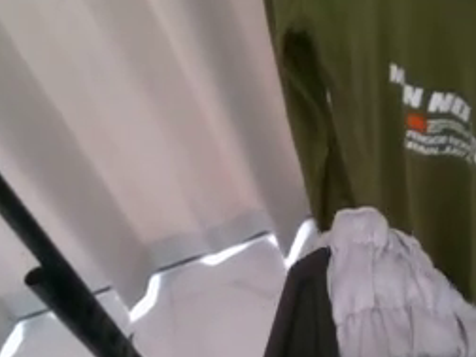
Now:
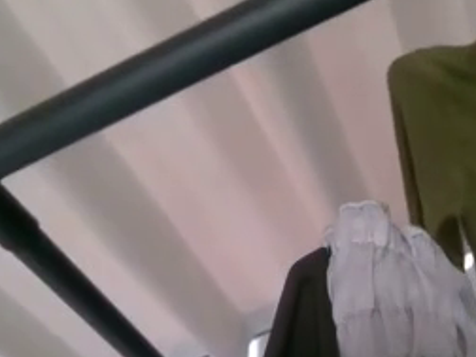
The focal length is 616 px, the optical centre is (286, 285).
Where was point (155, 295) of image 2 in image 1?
[50, 204]
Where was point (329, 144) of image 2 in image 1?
[234, 60]
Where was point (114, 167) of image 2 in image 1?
[10, 55]
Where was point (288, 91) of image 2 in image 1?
out of view
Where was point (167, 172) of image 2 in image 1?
[66, 70]
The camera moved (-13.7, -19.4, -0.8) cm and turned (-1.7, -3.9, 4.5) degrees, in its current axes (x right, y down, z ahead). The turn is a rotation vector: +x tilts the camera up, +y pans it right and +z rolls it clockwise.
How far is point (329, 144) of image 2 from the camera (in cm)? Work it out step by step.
Same point in image 1: (234, 60)
Lens distortion: small
With the camera's turn undone = (234, 60) rotated by (1.7, 3.9, -4.5) degrees = (257, 43)
Shift in y = 43 − 144 = -101 px
Pixels from centre = 43 − 285 = -242 px
Depth = (focal length × move down − pixels from centre × move ahead) / shift = (616 × (-19.4) − (-242) × (-0.8)) / (-101) = (-11950.4 − 193.6) / (-101) = -12144 / (-101) = 120.2 cm
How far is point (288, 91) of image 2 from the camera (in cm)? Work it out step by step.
Same point in image 1: out of view, so can't triangulate
Depth by eye ≈ 107.5 cm
